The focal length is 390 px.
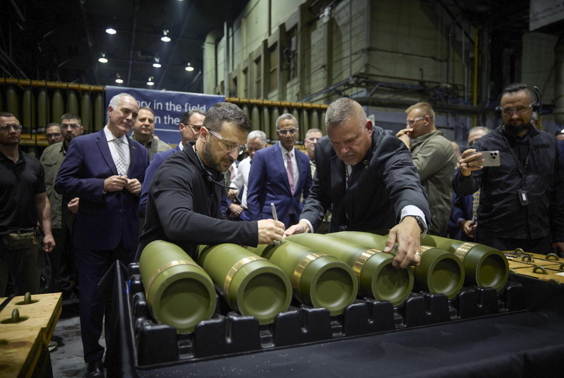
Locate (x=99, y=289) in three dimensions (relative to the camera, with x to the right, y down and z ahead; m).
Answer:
(-0.97, 0.53, 2.07)

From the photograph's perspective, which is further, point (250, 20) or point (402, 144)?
point (250, 20)

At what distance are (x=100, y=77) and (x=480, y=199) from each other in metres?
23.8

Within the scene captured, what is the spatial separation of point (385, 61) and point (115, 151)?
8250 millimetres

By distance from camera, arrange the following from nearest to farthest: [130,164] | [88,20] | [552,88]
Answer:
[130,164] < [552,88] < [88,20]

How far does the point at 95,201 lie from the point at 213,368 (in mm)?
2253

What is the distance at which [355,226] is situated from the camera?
2357mm

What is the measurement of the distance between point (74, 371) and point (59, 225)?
2.26m

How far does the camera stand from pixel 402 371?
39.7 inches

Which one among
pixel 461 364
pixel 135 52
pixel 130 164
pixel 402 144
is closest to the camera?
pixel 461 364

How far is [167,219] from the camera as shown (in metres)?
1.53

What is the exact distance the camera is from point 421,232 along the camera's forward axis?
63.2 inches

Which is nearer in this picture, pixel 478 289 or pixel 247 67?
pixel 478 289

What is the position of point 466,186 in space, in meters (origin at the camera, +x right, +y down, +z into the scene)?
(1.30, -0.02, 2.74)

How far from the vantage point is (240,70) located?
16578 millimetres

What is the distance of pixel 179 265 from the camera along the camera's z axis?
3.67 feet

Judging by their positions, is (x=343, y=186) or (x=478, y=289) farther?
(x=343, y=186)

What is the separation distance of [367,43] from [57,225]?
783cm

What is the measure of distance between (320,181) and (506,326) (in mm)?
1462

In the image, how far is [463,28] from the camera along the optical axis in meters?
10.4

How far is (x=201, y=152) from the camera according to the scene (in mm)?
1998

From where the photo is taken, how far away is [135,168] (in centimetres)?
324

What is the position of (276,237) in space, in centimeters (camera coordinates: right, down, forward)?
(-2, 19, 149)
